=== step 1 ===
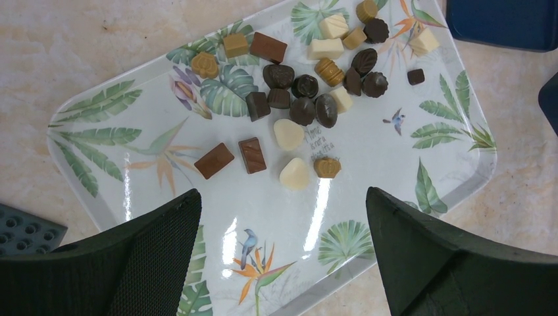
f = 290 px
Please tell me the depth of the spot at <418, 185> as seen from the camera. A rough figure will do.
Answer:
36 centimetres
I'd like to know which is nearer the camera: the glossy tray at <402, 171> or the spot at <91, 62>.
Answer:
the spot at <91, 62>
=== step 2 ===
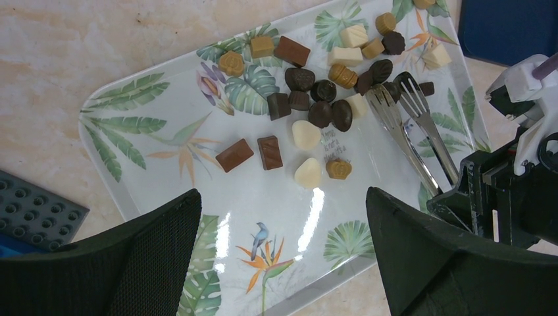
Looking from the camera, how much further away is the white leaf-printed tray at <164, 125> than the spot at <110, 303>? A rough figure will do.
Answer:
22 centimetres
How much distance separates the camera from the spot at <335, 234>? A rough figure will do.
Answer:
35 centimetres
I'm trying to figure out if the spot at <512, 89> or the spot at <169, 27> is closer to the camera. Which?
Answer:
the spot at <512, 89>
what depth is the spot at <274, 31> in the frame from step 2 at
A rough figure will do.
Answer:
31 centimetres
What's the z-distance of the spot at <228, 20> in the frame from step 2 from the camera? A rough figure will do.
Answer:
31 centimetres
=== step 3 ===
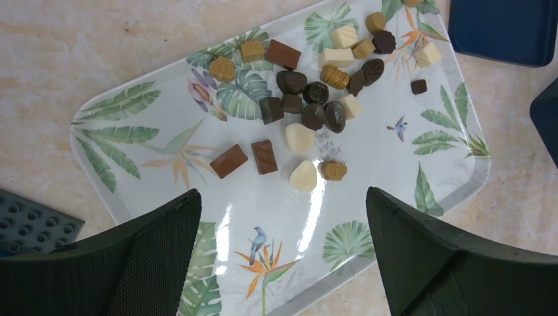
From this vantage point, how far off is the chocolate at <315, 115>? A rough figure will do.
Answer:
31 centimetres
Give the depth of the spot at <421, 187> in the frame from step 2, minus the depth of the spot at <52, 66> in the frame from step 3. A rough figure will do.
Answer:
11 centimetres
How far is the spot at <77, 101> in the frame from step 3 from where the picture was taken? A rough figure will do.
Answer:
28 centimetres
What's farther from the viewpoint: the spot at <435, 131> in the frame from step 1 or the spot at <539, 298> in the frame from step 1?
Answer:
the spot at <435, 131> in the frame from step 1
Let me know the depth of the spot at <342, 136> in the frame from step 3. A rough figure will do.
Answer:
35 centimetres
